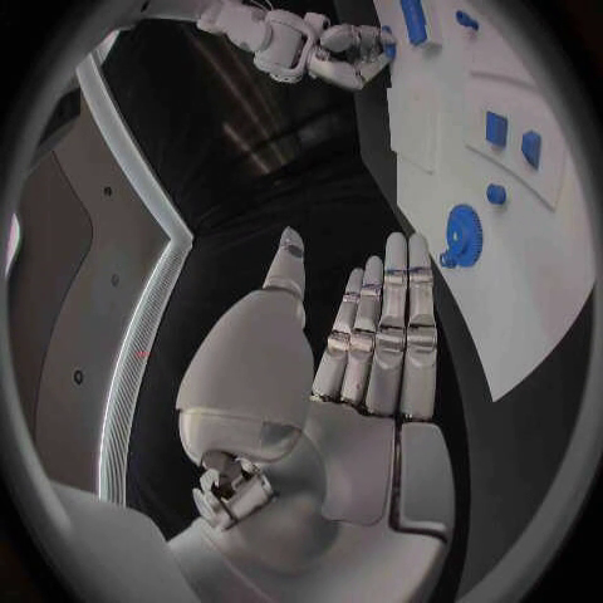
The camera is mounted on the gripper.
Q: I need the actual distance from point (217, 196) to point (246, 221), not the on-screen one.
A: 0.37 m
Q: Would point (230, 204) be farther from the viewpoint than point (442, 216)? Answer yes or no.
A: yes
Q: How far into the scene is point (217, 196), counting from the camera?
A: 1.29 m
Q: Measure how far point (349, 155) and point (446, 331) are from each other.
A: 1.19 m
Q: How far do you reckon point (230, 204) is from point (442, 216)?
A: 1.57 m
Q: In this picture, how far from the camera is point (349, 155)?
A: 1.01 m
